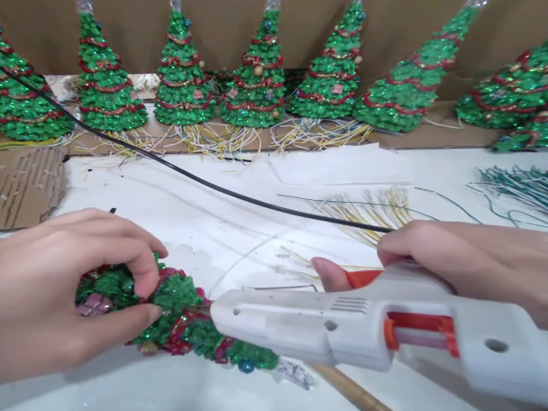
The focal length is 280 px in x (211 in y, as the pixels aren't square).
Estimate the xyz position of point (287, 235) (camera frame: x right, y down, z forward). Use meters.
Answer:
(0.010, 0.040, 0.293)

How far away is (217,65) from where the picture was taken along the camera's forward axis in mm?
435

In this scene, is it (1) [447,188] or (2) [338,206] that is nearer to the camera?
(2) [338,206]

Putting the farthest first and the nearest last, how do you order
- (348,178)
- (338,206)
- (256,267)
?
1. (348,178)
2. (338,206)
3. (256,267)

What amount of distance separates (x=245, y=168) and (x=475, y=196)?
258 mm

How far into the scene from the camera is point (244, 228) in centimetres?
29.0

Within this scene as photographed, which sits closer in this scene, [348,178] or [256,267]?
[256,267]

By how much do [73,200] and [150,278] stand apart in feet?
0.695

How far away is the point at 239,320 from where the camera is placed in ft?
0.411

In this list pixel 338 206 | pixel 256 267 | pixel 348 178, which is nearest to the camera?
pixel 256 267

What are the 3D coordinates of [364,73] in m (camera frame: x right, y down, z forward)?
(0.130, -0.270, 0.498)

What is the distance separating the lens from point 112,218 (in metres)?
0.150

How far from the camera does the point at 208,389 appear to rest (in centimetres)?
17.8

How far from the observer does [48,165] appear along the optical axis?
11.60 inches

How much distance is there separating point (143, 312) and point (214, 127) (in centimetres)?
37.0

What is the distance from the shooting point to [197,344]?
0.165 m

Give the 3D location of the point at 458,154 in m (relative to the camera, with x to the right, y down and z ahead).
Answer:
(0.234, -0.090, 0.457)

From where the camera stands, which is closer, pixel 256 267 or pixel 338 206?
pixel 256 267

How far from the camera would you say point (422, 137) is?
475mm

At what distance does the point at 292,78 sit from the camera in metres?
0.519

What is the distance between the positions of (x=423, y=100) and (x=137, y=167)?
0.394 m

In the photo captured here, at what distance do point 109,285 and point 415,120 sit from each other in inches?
18.69

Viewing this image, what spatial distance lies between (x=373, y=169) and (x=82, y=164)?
369 mm
